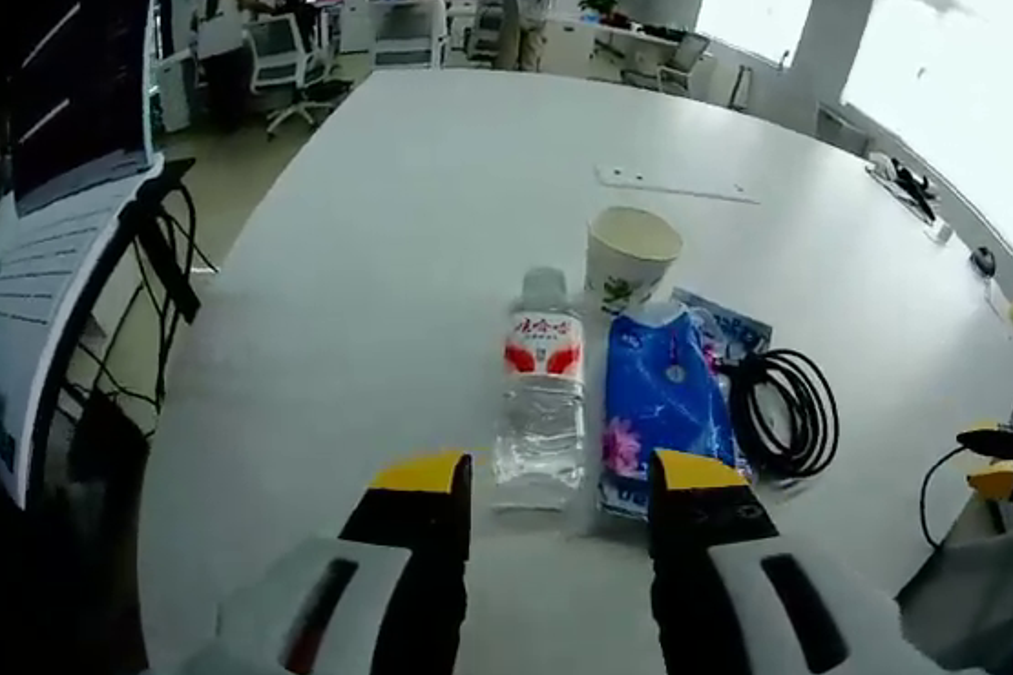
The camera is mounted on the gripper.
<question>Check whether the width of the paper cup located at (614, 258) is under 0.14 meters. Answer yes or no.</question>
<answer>yes</answer>
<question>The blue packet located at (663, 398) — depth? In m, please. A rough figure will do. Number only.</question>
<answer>0.24</answer>
